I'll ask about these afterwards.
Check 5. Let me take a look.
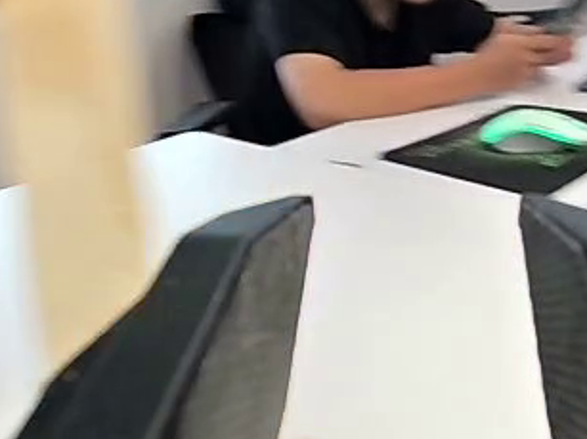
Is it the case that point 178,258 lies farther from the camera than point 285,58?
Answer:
No.
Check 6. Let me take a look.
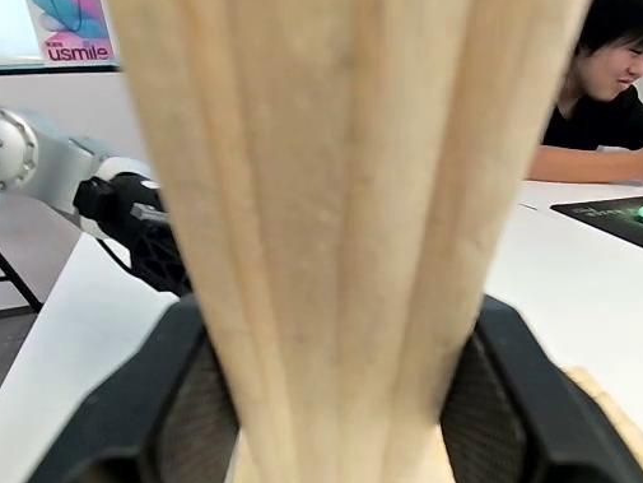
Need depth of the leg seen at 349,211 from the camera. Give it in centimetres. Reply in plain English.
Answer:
Close to 5.4 cm.
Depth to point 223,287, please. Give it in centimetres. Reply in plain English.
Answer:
Maybe 5.9 cm.
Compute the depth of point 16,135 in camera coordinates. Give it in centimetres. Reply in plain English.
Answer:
Its depth is about 28.0 cm.
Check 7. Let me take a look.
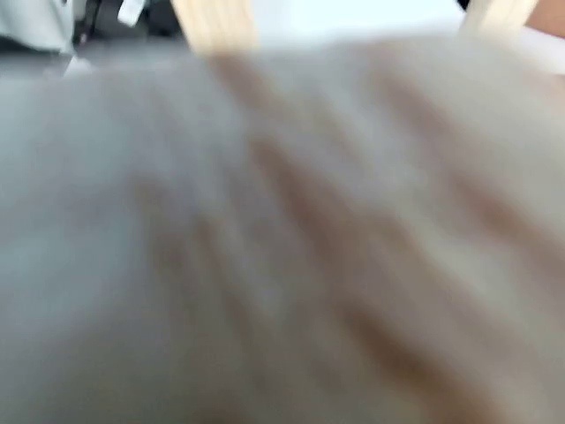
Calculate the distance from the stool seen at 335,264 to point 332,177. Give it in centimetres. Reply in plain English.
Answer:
Looks like 1.9 cm.
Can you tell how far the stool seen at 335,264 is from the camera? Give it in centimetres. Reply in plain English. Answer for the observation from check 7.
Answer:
4.5 cm or so.
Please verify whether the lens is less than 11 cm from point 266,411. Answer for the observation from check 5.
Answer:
Yes.
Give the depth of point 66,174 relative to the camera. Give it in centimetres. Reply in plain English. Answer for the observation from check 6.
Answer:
Depth: 29.3 cm.
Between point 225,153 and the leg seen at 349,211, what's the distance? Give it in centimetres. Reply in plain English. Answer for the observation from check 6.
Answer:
That's roughly 1.8 cm.
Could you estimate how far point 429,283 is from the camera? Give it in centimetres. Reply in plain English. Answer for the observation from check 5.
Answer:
Around 39.0 cm.
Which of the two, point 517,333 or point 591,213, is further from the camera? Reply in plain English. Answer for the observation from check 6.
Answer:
Looks like point 591,213.
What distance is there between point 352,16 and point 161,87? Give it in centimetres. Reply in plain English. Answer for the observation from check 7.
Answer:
I'd say 57.8 cm.
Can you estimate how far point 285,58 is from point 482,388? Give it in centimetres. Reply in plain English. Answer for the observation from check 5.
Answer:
roughly 72.4 cm
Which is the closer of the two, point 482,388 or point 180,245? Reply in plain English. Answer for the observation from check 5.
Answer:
Looks like point 180,245.
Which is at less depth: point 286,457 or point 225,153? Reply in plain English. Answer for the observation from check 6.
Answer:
Point 225,153 is the nearer one.
